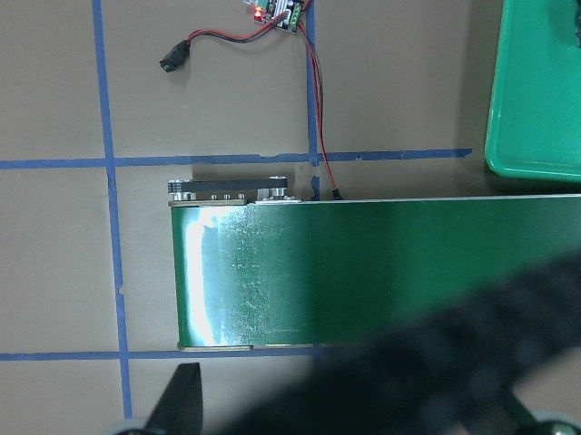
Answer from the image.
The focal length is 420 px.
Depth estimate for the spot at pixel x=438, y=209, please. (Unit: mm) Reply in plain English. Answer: Approximately 432 mm.
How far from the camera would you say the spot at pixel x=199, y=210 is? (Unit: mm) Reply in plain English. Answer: The depth is 431 mm.
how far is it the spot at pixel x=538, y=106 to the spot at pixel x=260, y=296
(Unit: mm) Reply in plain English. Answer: It comes to 385 mm.
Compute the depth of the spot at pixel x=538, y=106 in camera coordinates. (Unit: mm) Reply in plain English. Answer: Its depth is about 485 mm.
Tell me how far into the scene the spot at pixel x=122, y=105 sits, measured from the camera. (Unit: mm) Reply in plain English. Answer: Estimated at 487 mm.
